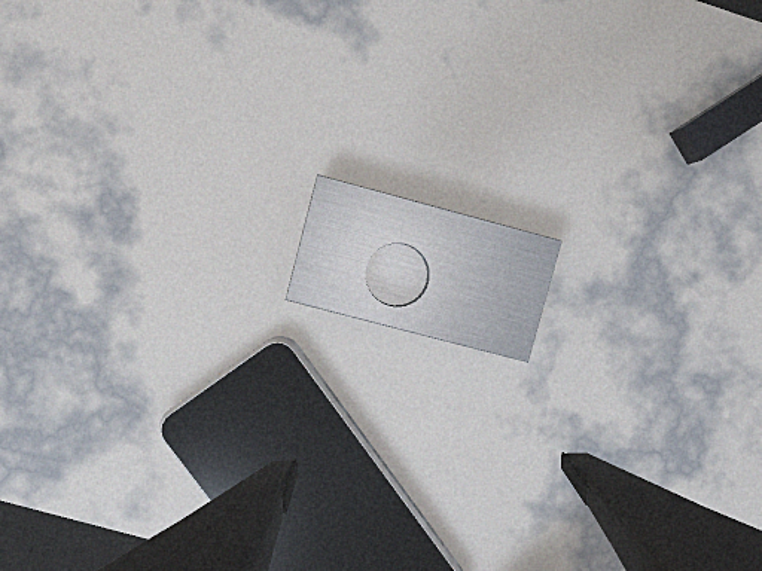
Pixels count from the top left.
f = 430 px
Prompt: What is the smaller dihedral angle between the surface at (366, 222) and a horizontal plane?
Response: 0°

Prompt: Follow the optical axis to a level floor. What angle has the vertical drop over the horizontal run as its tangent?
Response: 87°

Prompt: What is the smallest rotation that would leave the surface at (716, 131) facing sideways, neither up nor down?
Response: 90°

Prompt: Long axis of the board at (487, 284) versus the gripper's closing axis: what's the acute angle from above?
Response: 17°

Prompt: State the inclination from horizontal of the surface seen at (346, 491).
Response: 0°

